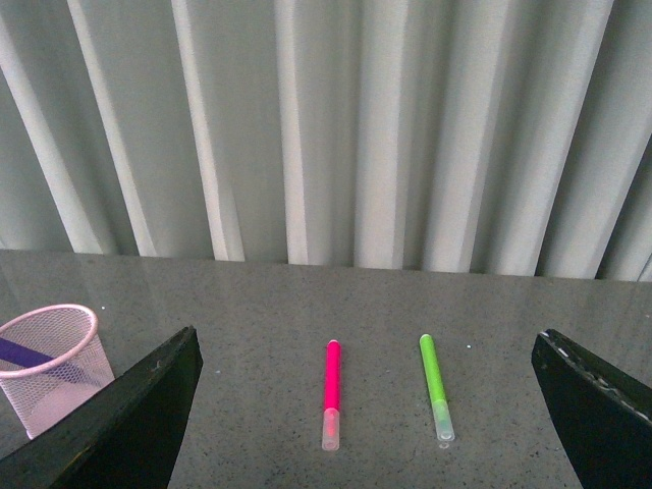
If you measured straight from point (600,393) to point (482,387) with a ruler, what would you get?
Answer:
15.3 in
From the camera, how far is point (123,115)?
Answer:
21.6 in
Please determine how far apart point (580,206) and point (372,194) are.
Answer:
11.6 in
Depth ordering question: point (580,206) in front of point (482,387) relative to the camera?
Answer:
no
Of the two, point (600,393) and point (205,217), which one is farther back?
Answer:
point (205,217)
